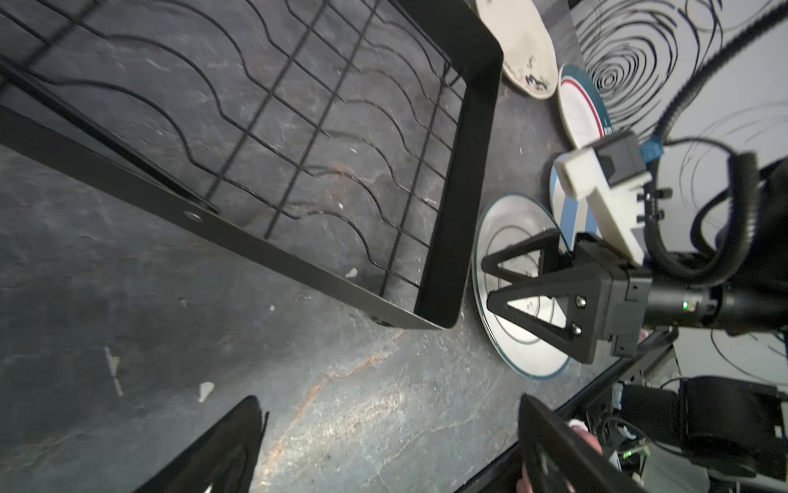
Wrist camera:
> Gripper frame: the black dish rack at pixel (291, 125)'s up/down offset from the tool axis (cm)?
up: 7 cm
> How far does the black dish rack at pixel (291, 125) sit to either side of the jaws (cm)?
left: 8 cm
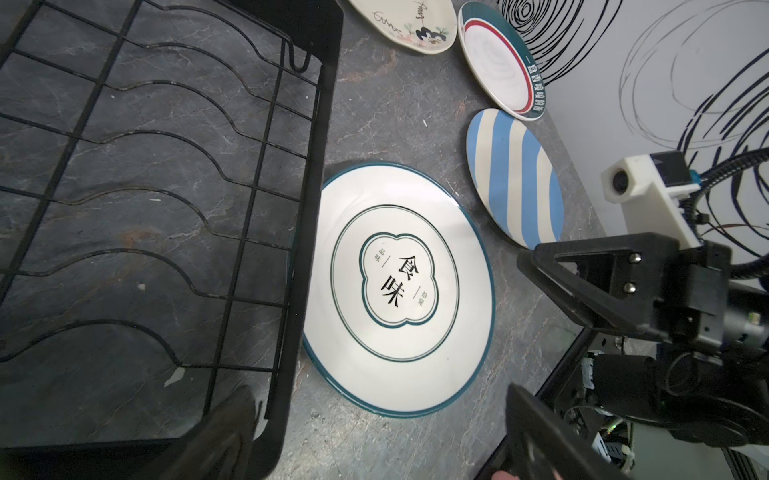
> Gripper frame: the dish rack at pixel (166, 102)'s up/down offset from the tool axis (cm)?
up: 9 cm
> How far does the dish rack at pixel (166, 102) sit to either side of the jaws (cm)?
left: 15 cm
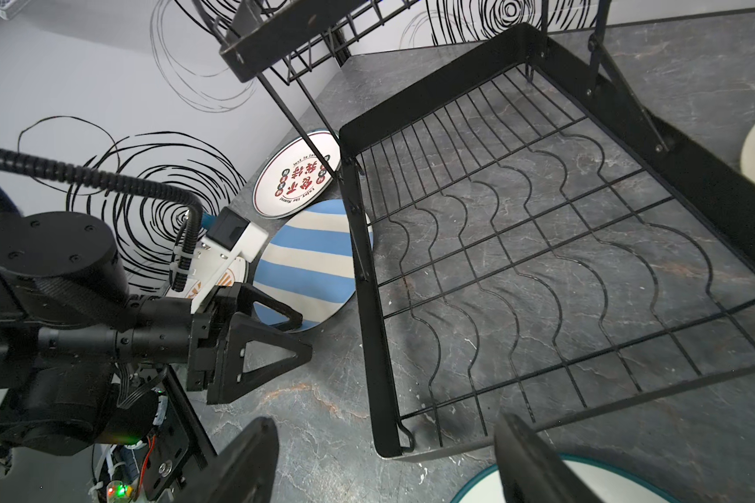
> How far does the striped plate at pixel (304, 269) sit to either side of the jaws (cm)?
left: 11 cm
